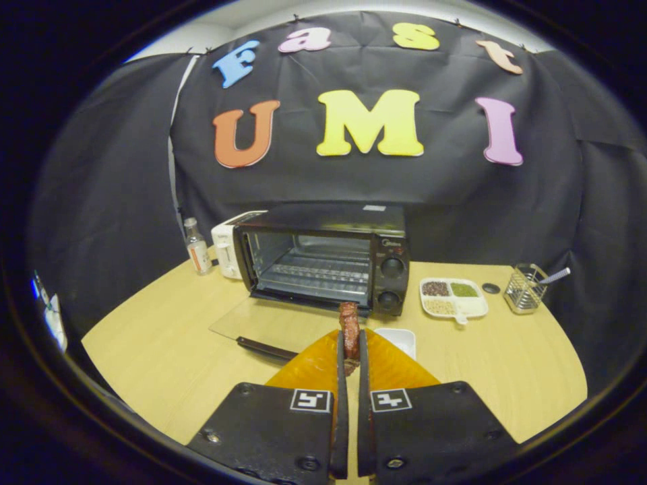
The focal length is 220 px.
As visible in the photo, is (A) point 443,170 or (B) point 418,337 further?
(A) point 443,170

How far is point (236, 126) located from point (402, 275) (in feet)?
2.766

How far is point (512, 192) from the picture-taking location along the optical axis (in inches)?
20.31

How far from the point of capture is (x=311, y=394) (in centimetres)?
6.3

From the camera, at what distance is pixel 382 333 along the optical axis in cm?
31.4

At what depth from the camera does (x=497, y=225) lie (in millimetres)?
585

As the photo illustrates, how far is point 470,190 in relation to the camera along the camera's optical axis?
0.574 metres

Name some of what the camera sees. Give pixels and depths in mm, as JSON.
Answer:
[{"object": "pale wooden tabletop", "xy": [510, 364], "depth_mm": 202}]

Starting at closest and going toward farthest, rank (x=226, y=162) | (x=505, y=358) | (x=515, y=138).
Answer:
(x=505, y=358)
(x=515, y=138)
(x=226, y=162)

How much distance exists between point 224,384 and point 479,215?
87.1cm

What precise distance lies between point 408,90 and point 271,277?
0.792 meters

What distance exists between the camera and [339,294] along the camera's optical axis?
44.6cm

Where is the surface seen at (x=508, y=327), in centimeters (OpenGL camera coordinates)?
(37.8, -20.6, -29.2)

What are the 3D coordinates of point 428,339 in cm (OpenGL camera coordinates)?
(18.8, -20.7, -32.8)

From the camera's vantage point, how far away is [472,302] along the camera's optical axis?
0.385m

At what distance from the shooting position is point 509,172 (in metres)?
0.491

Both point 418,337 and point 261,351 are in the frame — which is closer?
point 261,351

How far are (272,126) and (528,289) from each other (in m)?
0.960
